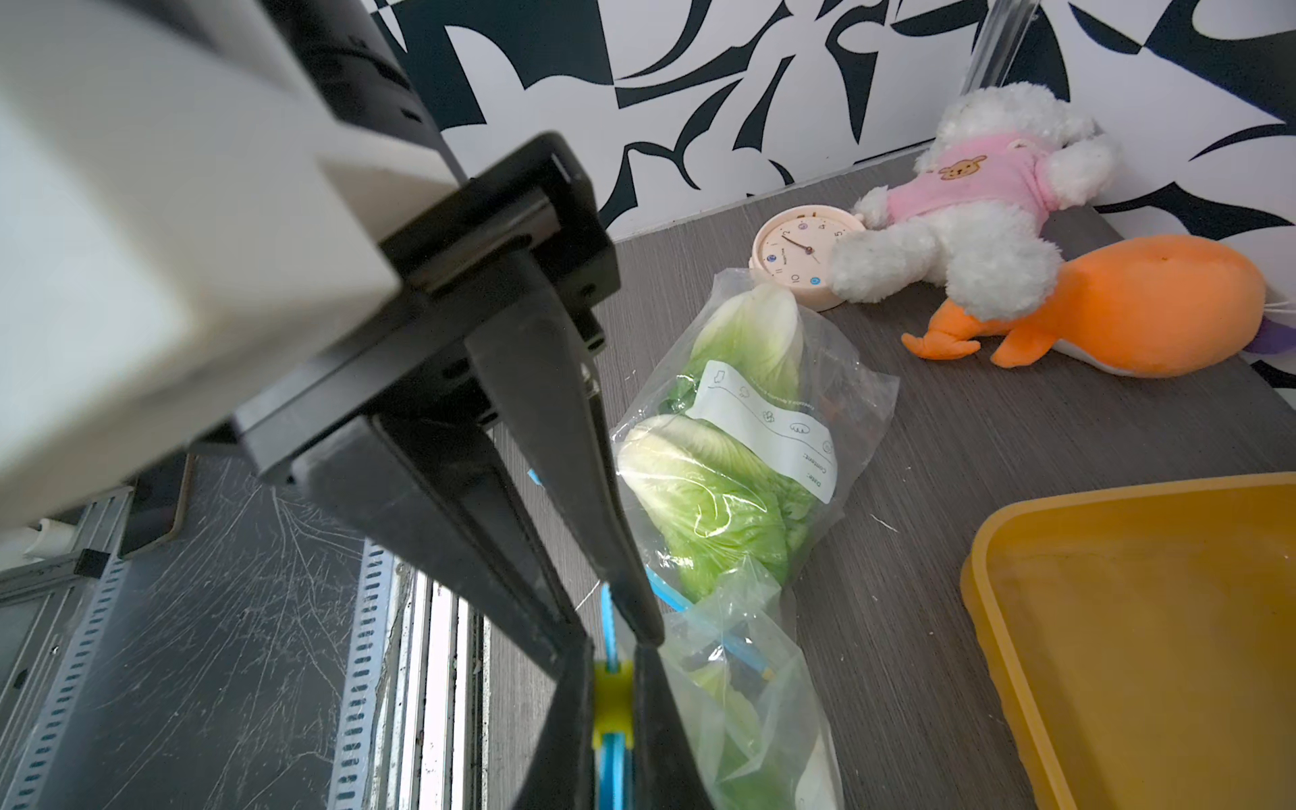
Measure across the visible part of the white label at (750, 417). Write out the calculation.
Real size ≈ 12.3 cm
Edges: (699, 384), (836, 472)
Apparent size = √((836 - 699)² + (472 - 384)²) = 163 px
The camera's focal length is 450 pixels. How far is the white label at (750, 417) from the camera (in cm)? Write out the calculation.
Distance from the camera = focal length × real size / apparent size = 450 × 12.3 / 163 = 34.0 cm
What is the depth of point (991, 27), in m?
0.542
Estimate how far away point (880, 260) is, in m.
0.420
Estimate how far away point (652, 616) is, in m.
0.114
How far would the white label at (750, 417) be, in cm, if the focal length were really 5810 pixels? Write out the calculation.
Distance from the camera = focal length × real size / apparent size = 5810 × 12.3 / 163 = 438.4 cm
